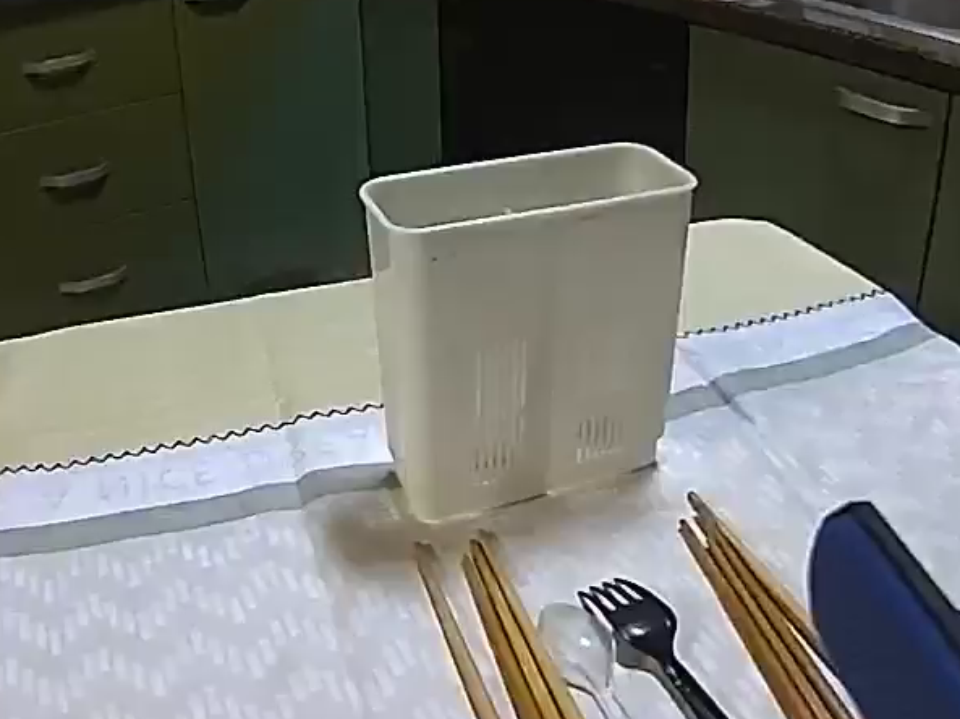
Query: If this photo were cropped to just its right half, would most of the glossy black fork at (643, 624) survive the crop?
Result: yes
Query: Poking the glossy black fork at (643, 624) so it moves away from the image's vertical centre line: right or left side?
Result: left
